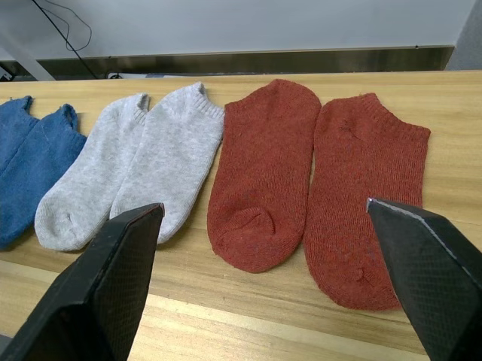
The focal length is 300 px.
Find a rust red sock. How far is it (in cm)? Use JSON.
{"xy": [257, 210], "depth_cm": 23.4}
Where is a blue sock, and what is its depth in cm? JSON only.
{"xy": [53, 146], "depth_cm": 32.5}
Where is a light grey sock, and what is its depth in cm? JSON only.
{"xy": [72, 210], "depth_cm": 26.5}
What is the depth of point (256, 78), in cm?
32.1
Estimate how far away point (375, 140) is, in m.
0.251
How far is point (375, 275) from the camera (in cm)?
19.2
